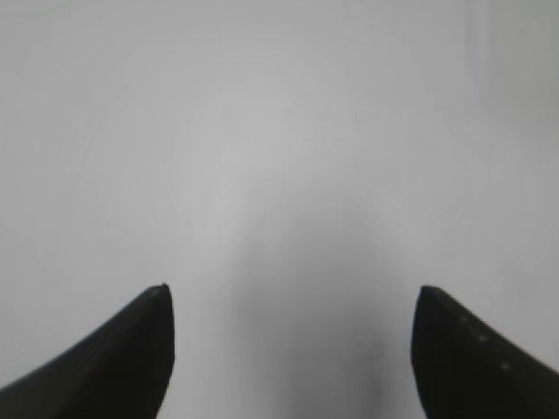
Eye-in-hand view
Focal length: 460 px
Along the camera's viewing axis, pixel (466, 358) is 8.9 centimeters out.
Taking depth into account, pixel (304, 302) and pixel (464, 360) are 21.1 centimeters apart.
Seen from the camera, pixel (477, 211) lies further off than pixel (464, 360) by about 21.5 centimeters.
